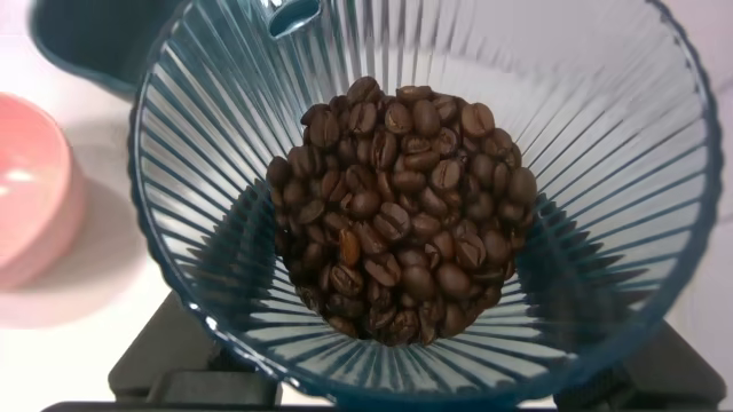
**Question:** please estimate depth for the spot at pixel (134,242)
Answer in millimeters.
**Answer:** About 298mm.

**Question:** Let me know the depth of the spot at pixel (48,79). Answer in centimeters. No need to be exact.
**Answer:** Around 34cm.

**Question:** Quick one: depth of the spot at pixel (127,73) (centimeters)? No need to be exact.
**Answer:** Maybe 33cm.

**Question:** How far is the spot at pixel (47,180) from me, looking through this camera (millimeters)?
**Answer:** It's roughly 292mm from the lens.

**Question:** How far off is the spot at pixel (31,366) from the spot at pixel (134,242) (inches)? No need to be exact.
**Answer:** I'd say 4in.

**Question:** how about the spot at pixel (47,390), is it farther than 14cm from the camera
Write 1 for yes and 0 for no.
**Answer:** 1

